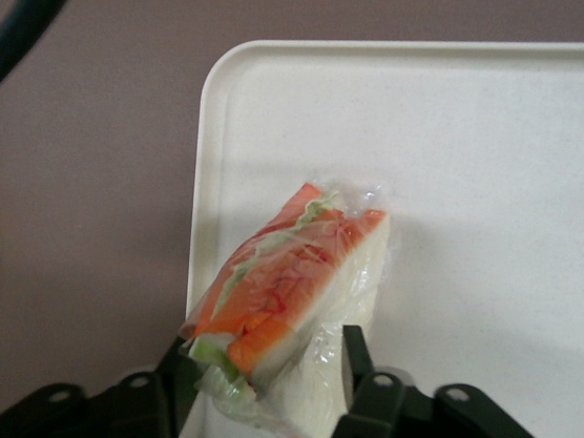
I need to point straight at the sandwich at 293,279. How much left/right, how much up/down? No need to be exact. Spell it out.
Right: one centimetre, then up: three centimetres
